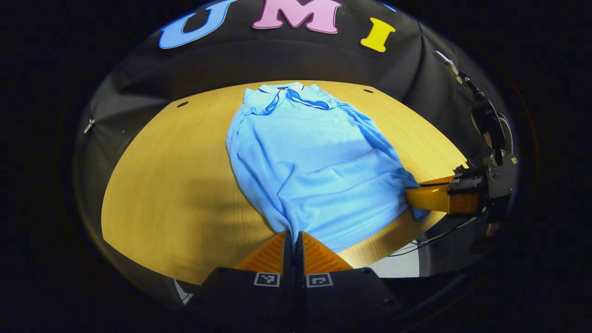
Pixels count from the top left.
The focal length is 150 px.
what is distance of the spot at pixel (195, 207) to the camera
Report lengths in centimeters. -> 15.4 cm.
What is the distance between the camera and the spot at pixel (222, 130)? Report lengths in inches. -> 10.6 in.
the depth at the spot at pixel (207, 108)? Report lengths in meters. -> 0.353 m.
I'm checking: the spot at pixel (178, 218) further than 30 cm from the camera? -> No.
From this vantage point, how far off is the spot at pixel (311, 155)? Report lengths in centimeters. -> 22.1 cm.
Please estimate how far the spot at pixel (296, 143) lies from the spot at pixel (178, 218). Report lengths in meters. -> 0.219 m.
